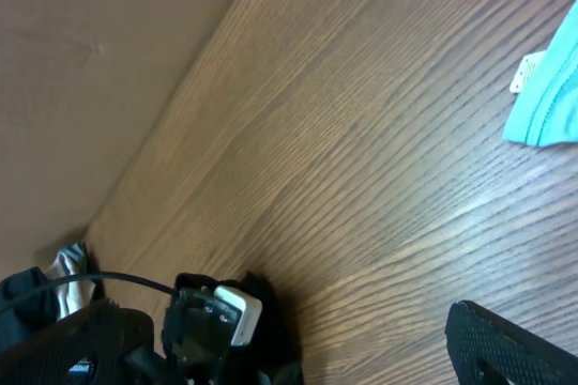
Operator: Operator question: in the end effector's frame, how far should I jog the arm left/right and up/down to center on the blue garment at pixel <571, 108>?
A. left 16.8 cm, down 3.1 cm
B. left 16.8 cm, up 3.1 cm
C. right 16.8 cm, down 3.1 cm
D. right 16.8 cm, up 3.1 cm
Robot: D. right 16.8 cm, up 3.1 cm
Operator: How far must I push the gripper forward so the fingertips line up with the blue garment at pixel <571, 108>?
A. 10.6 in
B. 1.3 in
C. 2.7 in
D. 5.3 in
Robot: D. 5.3 in
